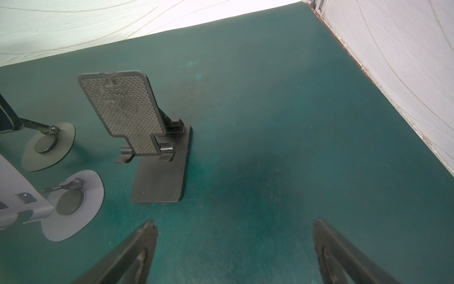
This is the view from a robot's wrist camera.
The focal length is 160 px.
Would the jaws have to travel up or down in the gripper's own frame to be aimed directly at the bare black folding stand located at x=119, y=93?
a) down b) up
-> b)
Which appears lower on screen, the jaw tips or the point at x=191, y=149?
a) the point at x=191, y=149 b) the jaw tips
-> b)
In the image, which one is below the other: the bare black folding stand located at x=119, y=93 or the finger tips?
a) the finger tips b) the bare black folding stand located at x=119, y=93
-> a)
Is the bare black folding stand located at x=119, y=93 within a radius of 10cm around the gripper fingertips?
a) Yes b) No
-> b)
